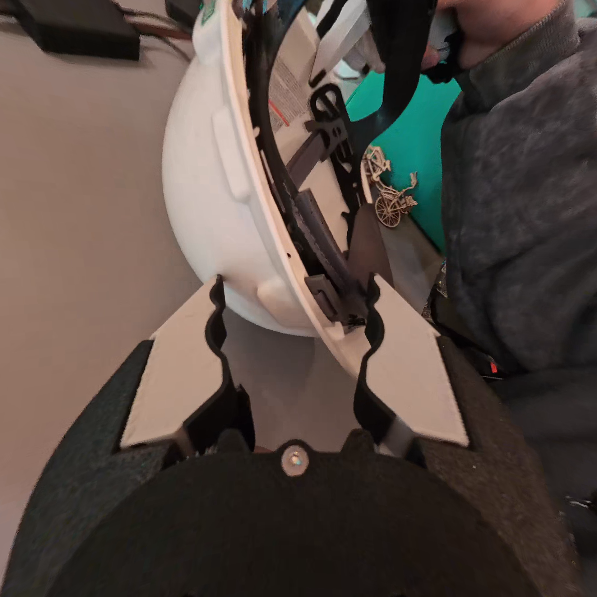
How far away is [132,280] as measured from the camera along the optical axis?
0.22m

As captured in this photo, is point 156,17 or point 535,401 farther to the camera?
point 156,17

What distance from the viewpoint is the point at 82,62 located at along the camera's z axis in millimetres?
272

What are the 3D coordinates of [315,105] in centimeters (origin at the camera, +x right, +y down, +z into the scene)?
(1.5, -17.0, 22.1)

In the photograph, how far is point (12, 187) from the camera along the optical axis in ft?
0.64

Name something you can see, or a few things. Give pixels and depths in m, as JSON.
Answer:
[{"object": "white hard hat", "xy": [200, 200], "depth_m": 0.121}, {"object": "grey bench", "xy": [64, 226], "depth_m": 0.205}, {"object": "grey sleeve", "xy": [523, 200], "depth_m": 0.223}]

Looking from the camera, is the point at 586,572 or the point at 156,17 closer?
the point at 586,572

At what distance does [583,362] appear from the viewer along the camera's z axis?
229 mm

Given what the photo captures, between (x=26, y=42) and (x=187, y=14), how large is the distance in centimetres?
24.5

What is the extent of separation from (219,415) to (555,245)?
297mm

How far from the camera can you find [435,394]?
6.9 cm

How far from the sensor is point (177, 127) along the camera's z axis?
11.9 centimetres

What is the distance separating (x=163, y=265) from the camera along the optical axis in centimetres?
23.5

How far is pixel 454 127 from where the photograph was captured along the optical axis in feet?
0.90

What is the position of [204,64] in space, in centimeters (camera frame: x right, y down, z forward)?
(-4.1, -10.1, 10.8)

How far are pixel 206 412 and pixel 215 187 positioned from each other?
0.312 feet

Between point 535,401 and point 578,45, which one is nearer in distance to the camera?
point 578,45

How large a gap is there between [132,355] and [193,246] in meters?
0.07
